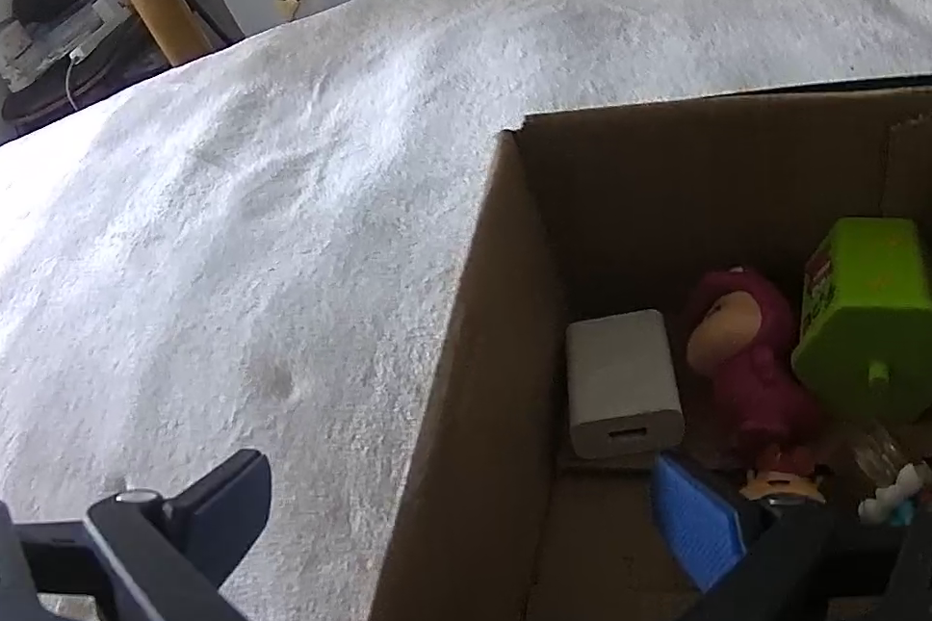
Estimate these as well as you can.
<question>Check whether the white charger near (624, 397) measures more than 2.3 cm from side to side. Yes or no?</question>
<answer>yes</answer>
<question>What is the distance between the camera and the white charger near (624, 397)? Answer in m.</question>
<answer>Maybe 0.217 m.</answer>
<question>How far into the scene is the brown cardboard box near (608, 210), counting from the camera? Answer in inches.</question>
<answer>It's about 9.1 in away.</answer>
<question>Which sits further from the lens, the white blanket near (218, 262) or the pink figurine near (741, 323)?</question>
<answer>The white blanket.</answer>
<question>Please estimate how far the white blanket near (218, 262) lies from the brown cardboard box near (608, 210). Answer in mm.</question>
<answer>I get 280 mm.</answer>
